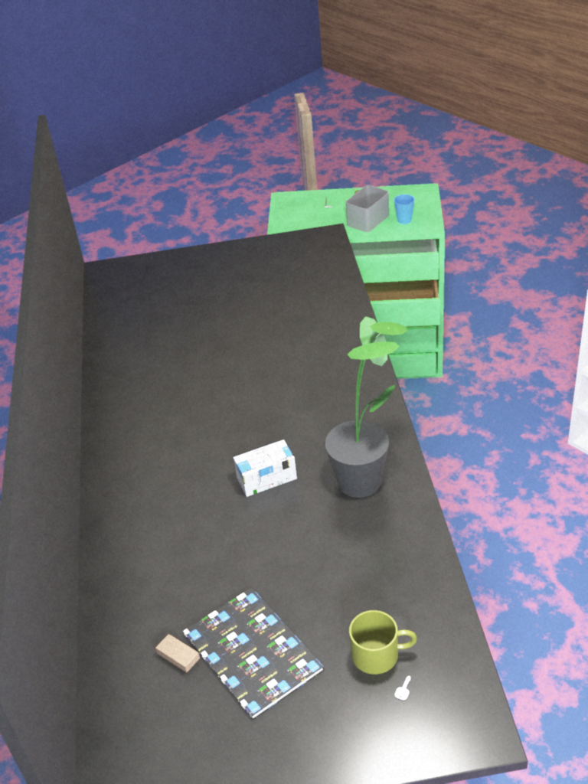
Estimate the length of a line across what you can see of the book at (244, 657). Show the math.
Actual size ≈ 16.6 cm
Edge pixels: (220, 677), (285, 625)
Apparent size = √((285 - 220)² + (677 - 625)²) = 83 px
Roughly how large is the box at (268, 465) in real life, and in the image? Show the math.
Actual size ≈ 13.3 cm
Edge pixels: (237, 477), (293, 457)
Apparent size = √((293 - 237)² + (477 - 457)²) = 59 px
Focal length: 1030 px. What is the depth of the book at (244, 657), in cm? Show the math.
Depth = focal length · actual size / apparent size = 1030 · 16.6 / 83 = 206.0 cm
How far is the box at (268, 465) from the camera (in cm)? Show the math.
Depth = focal length · actual size / apparent size = 1030 · 13.3 / 59 = 232.2 cm
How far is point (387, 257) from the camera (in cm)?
318.5
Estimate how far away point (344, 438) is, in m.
2.26
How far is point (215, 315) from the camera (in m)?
2.85
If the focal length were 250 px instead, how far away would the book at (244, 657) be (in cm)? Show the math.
Depth = focal length · actual size / apparent size = 250 · 16.6 / 83 = 50.0 cm
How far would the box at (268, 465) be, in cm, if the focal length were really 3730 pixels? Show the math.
Depth = focal length · actual size / apparent size = 3730 · 13.3 / 59 = 840.8 cm
